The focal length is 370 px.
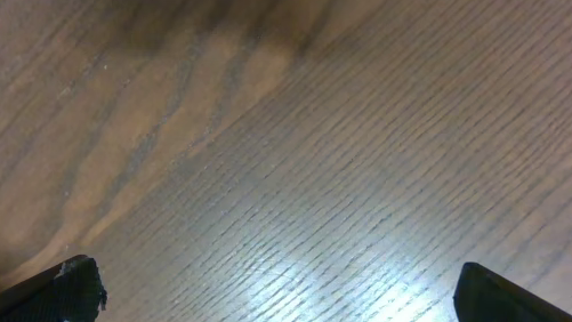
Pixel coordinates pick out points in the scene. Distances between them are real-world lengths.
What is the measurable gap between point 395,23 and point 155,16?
0.113 m

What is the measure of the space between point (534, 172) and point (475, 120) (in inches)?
1.62

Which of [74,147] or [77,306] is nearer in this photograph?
[77,306]

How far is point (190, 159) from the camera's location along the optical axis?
0.186m

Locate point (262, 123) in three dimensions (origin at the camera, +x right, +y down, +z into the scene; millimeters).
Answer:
(-12, -18, 182)

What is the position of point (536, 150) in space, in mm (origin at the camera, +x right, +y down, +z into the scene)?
(123, -5, 185)

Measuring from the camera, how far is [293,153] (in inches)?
7.30

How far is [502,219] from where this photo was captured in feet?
0.632

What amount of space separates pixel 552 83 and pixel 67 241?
25.7 cm

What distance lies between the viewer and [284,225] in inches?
7.61

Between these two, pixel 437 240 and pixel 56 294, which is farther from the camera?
pixel 437 240

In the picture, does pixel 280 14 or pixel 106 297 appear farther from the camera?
pixel 106 297

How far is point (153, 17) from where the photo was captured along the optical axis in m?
0.172

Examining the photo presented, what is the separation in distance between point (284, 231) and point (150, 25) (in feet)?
0.398

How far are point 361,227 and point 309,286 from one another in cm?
4.2

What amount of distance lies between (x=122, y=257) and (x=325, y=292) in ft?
0.364

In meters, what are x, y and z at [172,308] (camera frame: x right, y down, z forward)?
(-0.062, 0.082, 0.203)

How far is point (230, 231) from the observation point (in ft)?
0.636

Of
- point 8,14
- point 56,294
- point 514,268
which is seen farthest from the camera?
point 514,268

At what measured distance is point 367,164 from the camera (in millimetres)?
187

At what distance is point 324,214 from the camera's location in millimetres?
192

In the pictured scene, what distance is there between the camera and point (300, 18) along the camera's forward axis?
0.172m

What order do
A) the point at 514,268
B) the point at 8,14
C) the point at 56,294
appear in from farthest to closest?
the point at 514,268, the point at 8,14, the point at 56,294
